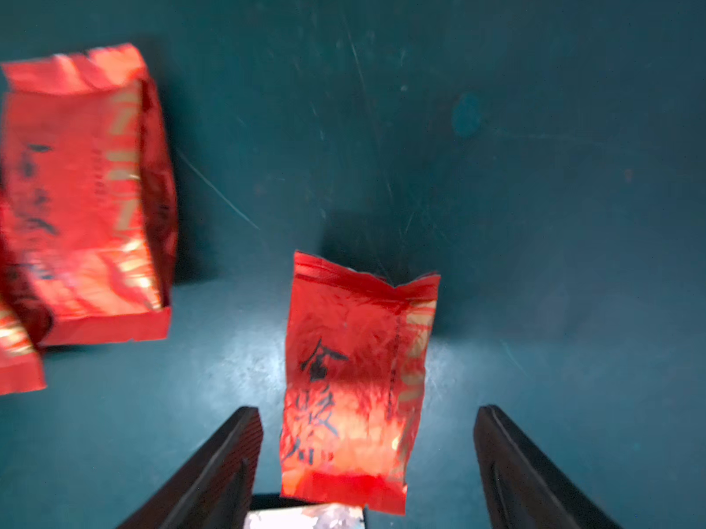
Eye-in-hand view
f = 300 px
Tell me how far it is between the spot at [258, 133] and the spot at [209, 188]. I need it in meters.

0.031 m

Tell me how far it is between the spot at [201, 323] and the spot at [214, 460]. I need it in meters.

0.078 m

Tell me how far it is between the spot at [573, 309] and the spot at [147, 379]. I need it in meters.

0.197 m

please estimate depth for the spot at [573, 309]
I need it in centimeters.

12.3 cm

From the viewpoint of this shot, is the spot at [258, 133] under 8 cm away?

No

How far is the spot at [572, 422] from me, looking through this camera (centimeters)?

13.1 cm

